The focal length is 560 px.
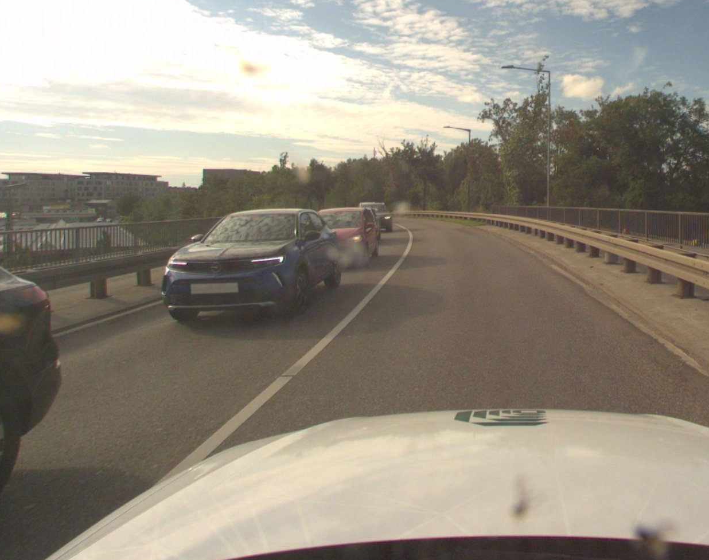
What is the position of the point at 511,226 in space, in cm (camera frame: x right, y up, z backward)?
(724, 237, -2515)

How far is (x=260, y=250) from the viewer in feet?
26.2

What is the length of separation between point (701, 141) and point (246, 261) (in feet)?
92.5

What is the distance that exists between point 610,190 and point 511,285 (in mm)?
23585

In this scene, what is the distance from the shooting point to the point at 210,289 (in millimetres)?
7228

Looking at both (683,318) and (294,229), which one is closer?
(683,318)

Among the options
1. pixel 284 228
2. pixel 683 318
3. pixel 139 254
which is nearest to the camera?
pixel 683 318

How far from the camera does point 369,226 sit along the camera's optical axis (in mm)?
14542

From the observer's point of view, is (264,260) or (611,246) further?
(611,246)

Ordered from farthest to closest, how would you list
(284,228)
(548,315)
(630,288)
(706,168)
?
(706,168) → (284,228) → (630,288) → (548,315)

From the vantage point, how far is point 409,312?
7.85 m

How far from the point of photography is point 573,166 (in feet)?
95.1

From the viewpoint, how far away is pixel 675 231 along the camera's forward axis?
529 inches

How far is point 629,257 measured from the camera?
9455 millimetres

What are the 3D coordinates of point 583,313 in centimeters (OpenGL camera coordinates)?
(293, -48, -686)

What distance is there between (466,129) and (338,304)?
46986mm

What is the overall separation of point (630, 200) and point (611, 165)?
19.9 ft

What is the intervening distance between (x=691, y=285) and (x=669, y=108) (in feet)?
85.4

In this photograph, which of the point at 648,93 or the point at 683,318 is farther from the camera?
the point at 648,93

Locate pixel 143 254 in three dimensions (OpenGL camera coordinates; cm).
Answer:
(-366, 52, -1129)

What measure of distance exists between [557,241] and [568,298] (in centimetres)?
872

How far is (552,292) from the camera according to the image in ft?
28.3

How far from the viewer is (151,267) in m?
11.6
